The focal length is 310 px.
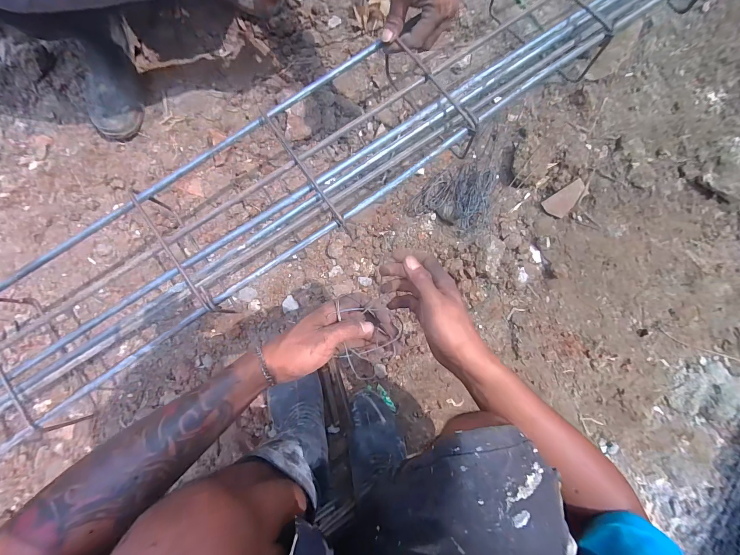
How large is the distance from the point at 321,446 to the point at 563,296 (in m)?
0.533

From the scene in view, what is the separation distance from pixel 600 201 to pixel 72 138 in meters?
1.073

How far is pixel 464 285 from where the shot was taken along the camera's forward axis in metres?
0.621

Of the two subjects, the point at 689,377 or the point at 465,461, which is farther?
the point at 689,377

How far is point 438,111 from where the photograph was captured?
419 millimetres

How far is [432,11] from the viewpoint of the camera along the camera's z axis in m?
0.389

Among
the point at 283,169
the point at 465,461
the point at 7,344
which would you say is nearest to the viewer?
the point at 465,461

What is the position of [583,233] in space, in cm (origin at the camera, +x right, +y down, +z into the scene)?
(43.4, -8.8, 63.3)

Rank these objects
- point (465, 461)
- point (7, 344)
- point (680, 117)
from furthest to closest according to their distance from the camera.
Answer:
point (680, 117), point (7, 344), point (465, 461)

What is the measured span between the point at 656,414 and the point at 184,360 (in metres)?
0.918

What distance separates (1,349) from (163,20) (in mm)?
722

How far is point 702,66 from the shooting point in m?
0.681

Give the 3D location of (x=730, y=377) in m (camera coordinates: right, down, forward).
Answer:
(0.689, 0.193, 0.597)

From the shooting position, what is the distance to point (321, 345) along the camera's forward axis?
0.287 metres

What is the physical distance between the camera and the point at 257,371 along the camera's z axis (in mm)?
288

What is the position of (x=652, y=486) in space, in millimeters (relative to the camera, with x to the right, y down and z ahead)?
(531, 393, 587)

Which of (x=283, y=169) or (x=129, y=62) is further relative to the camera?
(x=129, y=62)

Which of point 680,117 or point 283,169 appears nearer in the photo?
point 283,169

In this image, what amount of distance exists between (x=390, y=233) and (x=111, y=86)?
0.595 metres

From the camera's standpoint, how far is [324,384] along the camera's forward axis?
0.592 metres

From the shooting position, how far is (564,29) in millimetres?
437

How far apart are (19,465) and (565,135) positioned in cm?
121.8

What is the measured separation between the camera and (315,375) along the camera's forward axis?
590 mm
